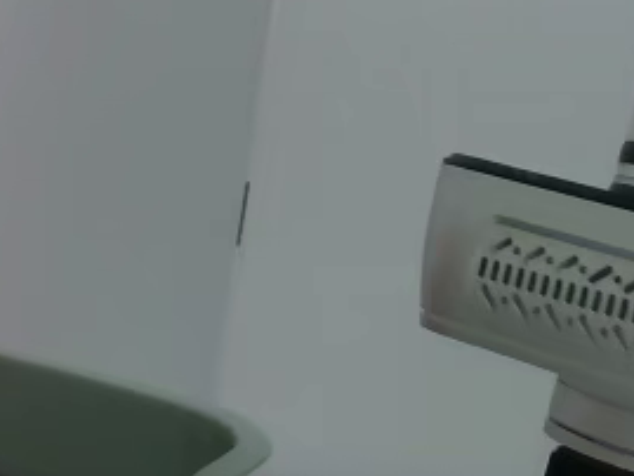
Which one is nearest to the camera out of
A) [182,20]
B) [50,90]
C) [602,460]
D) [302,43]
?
[602,460]

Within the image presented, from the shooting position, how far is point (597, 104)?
87.7 cm

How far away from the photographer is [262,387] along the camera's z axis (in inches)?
37.09

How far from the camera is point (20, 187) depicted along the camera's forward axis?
2.270ft

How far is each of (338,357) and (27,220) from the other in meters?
0.286

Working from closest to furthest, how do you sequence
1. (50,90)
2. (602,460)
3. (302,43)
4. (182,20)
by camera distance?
(602,460)
(50,90)
(182,20)
(302,43)

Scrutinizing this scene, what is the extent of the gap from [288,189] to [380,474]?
19.4cm

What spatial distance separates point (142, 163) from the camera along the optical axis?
80.0 centimetres

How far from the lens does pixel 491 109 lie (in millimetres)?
891

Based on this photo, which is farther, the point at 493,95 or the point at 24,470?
the point at 493,95

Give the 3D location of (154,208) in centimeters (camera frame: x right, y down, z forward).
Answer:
(-9.3, -1.7, 82.2)

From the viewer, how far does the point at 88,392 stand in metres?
0.423

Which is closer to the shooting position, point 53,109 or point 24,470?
point 24,470

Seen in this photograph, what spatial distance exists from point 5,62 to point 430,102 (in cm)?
31.9

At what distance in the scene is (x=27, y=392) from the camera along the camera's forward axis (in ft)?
1.411

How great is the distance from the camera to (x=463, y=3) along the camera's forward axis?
0.889 metres

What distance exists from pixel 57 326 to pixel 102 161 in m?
0.090

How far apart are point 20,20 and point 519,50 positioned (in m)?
0.340

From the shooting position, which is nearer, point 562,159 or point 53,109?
point 53,109

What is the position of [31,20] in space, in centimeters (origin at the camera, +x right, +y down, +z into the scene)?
(-13.3, -10.2, 67.5)

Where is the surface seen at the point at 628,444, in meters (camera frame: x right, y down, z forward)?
(0.084, 0.056, 0.389)

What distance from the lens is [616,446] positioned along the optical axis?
0.391 m

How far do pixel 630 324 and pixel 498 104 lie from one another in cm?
52.2
